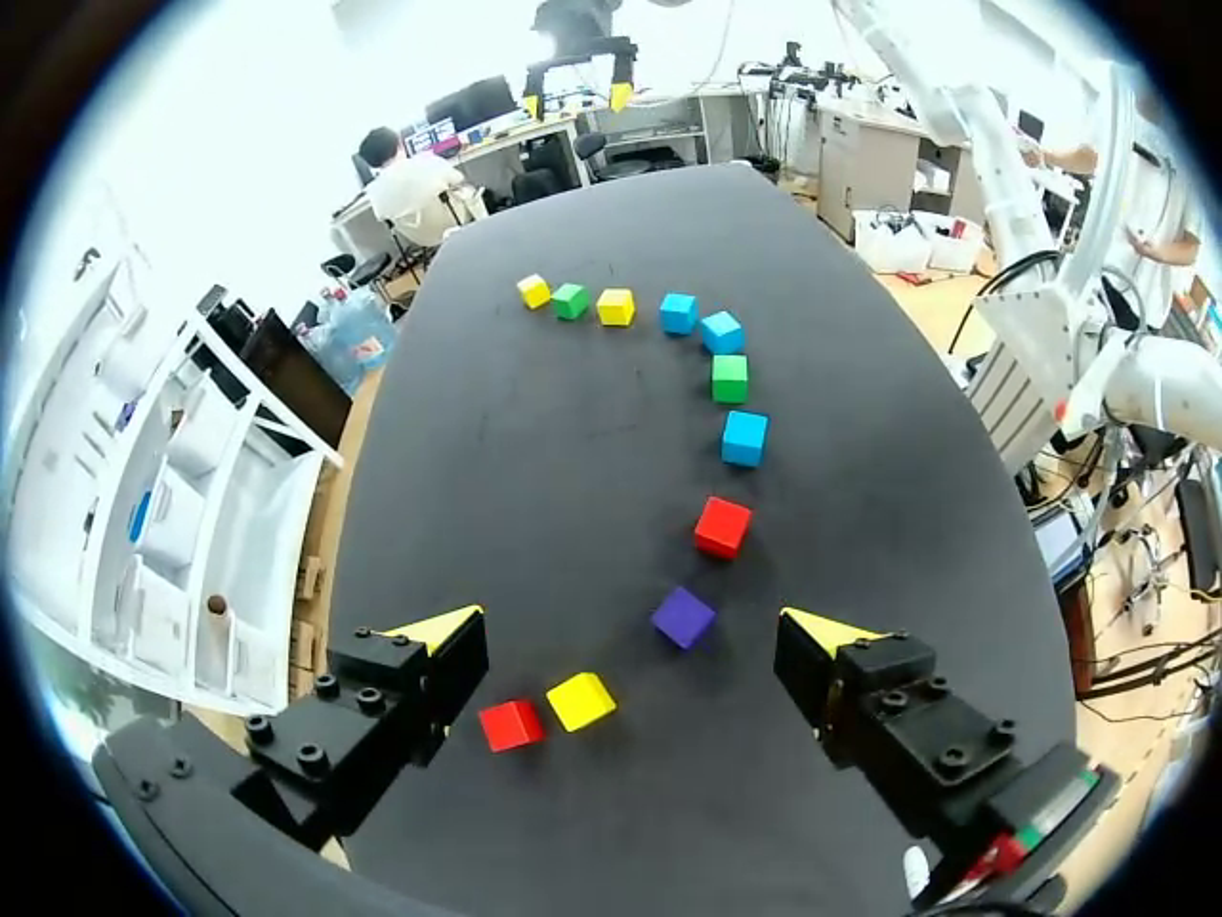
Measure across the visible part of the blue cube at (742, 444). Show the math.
True size ≈ 4.2 cm
Edge pixels: (739, 465), (748, 413)
Size in pixels = √((748 - 739)² + (465 - 413)²) = 53 px
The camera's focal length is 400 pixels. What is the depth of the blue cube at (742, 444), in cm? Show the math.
Distance = focal length × true size / size in pixels = 400 × 4.2 / 53 = 31.7 cm
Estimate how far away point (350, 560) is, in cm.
33.5
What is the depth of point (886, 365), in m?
0.340
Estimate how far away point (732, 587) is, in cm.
26.8
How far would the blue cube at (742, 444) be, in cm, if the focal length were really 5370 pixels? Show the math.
Distance = focal length × true size / size in pixels = 5370 × 4.2 / 53 = 425.5 cm
